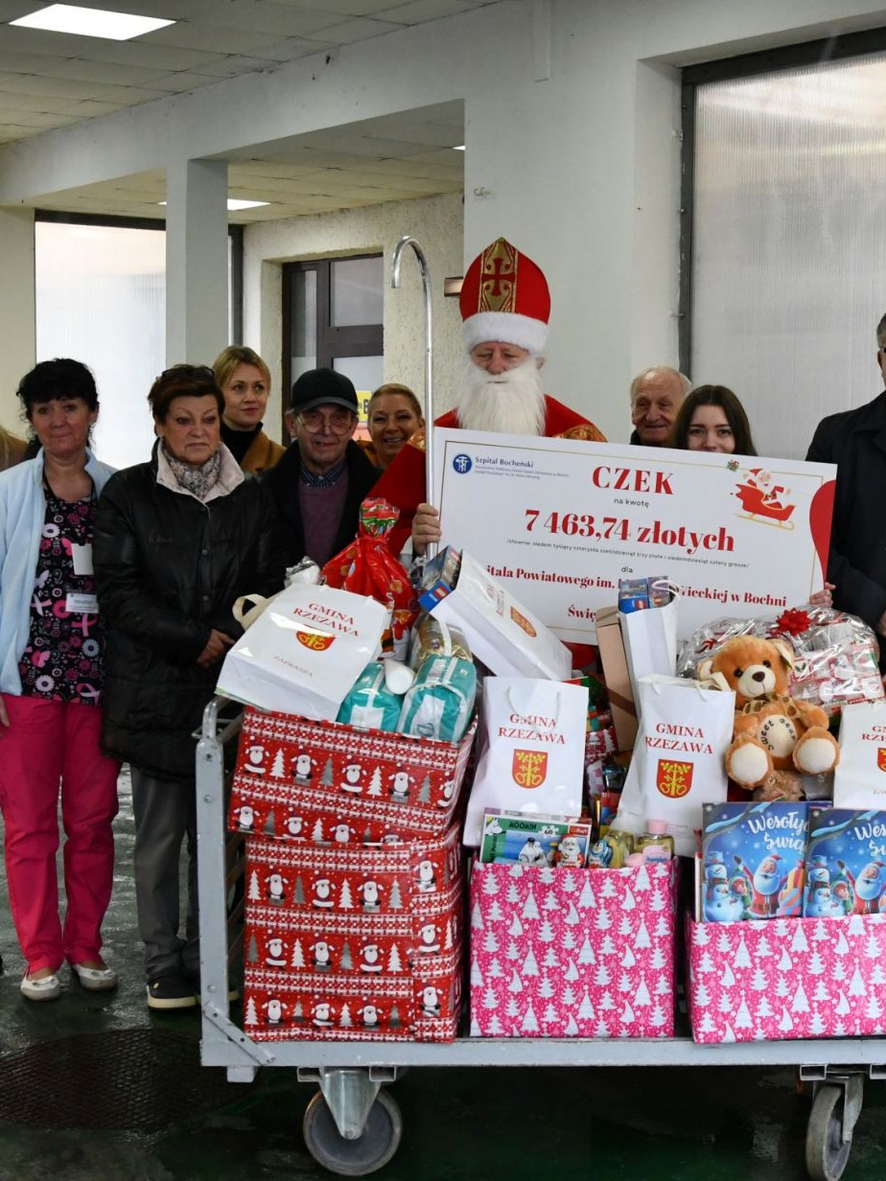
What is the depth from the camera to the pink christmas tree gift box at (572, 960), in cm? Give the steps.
Opposite edges: (469, 949), (674, 949)
Actual size parallel to the image plane ≈ 35.1 cm
Size in pixels = 674 - 469 = 205 px
Focal length ≈ 1590 px
Depth = focal length × actual size / size in pixels = 1590 × 35.1 / 205 = 272.2 cm
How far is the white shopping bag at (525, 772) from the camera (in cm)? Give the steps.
Opposite edges: (491, 676), (475, 847)
Actual size parallel to the image plane ≈ 29.8 cm
Size in pixels = √((491 - 475)² + (847 - 676)²) = 172 px
Depth = focal length × actual size / size in pixels = 1590 × 29.8 / 172 = 275.5 cm
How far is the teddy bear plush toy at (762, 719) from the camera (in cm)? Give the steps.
Opposite edges: (746, 635), (794, 801)
Actual size parallel to the image plane ≈ 30.3 cm
Size in pixels = √((794 - 746)² + (801 - 635)²) = 173 px
Depth = focal length × actual size / size in pixels = 1590 × 30.3 / 173 = 278.5 cm
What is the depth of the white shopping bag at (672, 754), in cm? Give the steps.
Opposite edges: (707, 685), (677, 854)
Actual size parallel to the image plane ≈ 29.9 cm
Size in pixels = √((707 - 677)² + (854 - 685)²) = 172 px
Depth = focal length × actual size / size in pixels = 1590 × 29.9 / 172 = 276.4 cm
